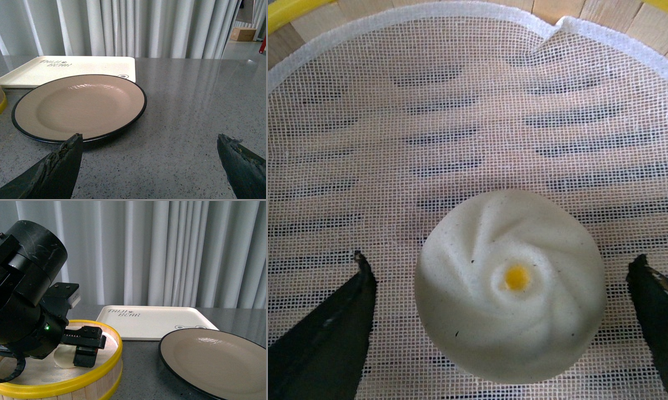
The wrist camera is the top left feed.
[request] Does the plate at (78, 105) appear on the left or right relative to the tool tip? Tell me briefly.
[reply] In the photo, the plate at (78, 105) is found to the left of the gripper.
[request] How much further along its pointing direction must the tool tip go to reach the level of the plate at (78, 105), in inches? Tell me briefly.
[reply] The gripper's remaining advance to be level with the plate at (78, 105) is 8.2 in.
